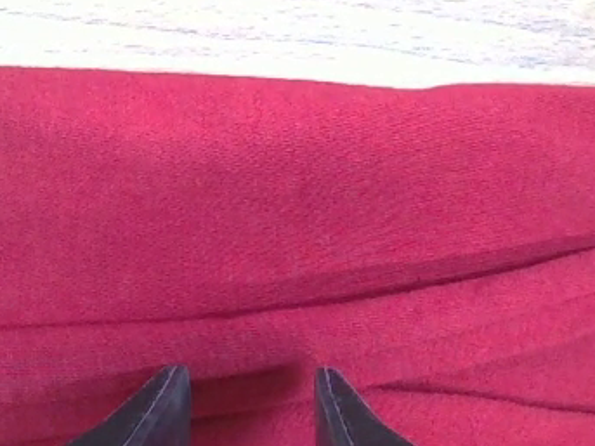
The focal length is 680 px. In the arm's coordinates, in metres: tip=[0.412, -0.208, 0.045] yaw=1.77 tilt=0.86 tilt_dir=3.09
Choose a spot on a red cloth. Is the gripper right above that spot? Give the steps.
Red cloth: at (564, 282)
Where the gripper would land: (233, 372)
Error right in the picture: about 0.092 m
Error up in the picture: about 0.020 m
Picture right, in the arm's axes = (cos(yaw), sin(yaw)) = (cos(1.77), sin(1.77)) = (-0.198, 0.980)
Picture up, in the arm's axes = (-sin(yaw), cos(yaw)) = (-0.980, -0.198)
Move = error right * picture right + error up * picture up = 0.092 * (-0.198, 0.980) + 0.020 * (-0.980, -0.198) = (-0.038, 0.086) m
Goal = tip + move = (0.412, -0.208) + (-0.038, 0.086) = (0.374, -0.122) m
Distance to move = sqrt((-0.038)^2 + 0.086^2) = 0.094 m
Lined up (within 0.02 m)? 0.094 >= 0.02, so no
